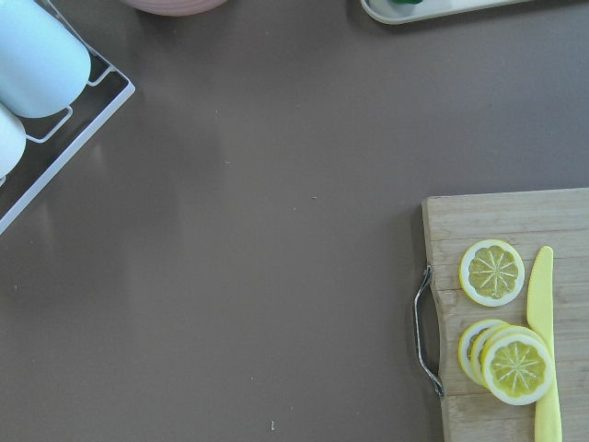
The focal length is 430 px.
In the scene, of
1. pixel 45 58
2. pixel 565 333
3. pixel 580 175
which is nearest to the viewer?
pixel 45 58

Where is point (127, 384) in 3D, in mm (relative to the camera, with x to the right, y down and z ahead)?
(-149, 145, 382)

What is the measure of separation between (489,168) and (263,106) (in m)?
0.228

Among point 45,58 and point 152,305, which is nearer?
point 45,58

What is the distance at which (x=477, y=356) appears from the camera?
36.4 cm

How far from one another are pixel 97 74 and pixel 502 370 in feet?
1.493

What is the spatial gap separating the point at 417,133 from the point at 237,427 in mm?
320

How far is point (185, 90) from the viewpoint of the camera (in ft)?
1.379

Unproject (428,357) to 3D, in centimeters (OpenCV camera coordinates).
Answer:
(12.1, 12.2, 38.8)

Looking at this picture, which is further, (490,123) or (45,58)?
(490,123)

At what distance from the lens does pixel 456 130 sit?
1.374 ft

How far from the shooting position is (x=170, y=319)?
390mm

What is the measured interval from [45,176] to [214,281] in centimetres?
18.7

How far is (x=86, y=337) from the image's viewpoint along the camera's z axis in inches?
15.23

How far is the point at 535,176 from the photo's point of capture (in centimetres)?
41.3

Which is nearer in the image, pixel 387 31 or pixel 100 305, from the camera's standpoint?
pixel 100 305

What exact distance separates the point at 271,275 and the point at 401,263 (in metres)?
0.123

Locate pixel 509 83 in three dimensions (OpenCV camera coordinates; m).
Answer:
(0.215, -0.139, 0.426)

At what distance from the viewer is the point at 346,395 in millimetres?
383

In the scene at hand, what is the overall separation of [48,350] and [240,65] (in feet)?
1.056

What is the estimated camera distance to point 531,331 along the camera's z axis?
1.189 ft

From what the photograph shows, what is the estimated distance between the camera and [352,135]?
0.417 metres

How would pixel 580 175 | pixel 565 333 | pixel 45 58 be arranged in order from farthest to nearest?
pixel 580 175 → pixel 565 333 → pixel 45 58
